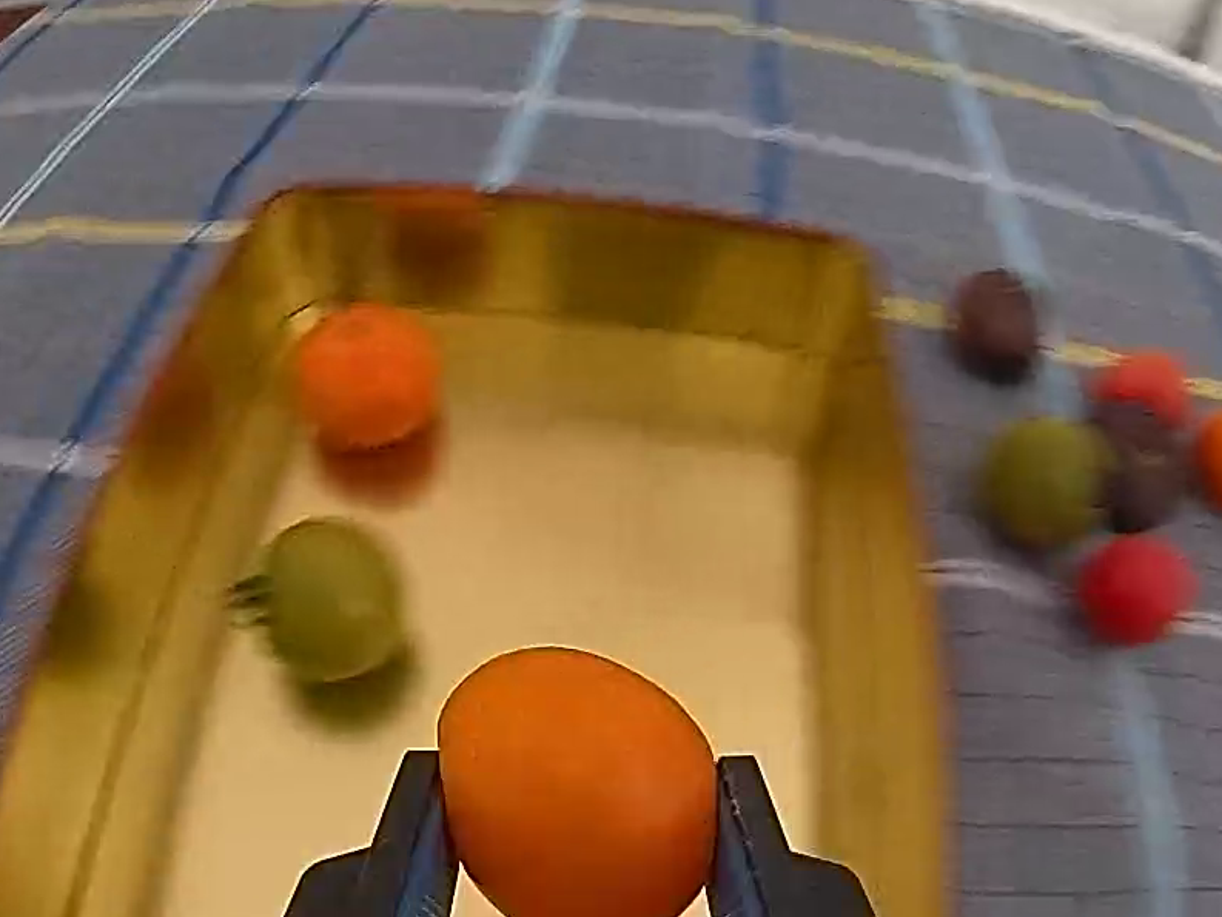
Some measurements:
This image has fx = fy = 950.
For the green fruit at (325,584), the width is 0.037 meters.
